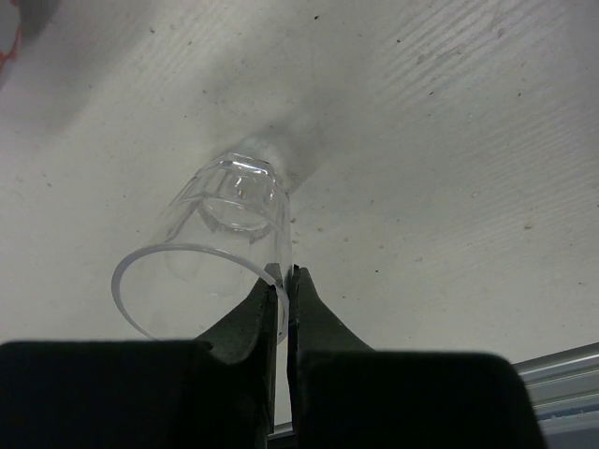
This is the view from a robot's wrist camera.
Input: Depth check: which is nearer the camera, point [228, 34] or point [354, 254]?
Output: point [228, 34]
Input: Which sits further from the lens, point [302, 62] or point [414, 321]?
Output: point [414, 321]
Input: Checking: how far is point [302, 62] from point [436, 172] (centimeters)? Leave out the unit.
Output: 8.1
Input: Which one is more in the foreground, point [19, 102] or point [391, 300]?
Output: point [19, 102]
